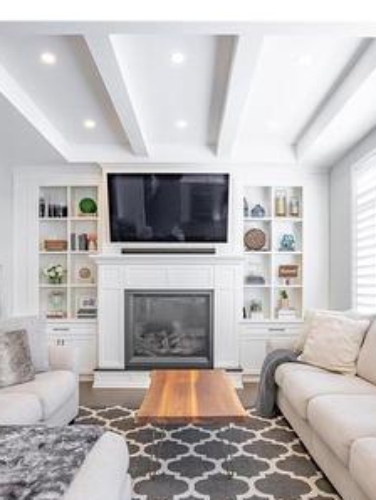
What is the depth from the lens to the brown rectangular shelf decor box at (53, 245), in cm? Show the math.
Edge pixels: (42, 245), (67, 245)
True size across the line of sight ≈ 31.0 cm
Size in pixels = 67 − 42 = 25 px
Focal length ≈ 360 px
Depth = focal length × true size / size in pixels = 360 × 31.0 / 25 = 446.4 cm
